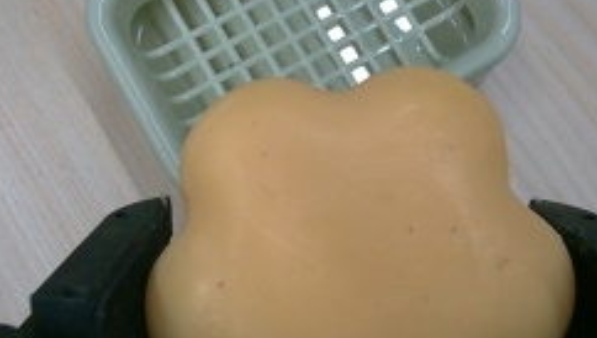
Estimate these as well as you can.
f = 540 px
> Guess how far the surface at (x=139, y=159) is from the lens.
7.3 inches
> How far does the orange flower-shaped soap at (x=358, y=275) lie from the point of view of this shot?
2.8 inches
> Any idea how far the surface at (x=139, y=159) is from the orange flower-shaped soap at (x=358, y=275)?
5.2 inches
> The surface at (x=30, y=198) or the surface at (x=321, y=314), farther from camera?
the surface at (x=30, y=198)
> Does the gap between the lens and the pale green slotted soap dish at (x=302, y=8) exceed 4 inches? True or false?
true
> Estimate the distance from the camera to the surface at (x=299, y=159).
3.0 inches
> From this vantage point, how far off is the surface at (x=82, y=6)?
7.7 inches
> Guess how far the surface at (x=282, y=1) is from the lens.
7.4 inches
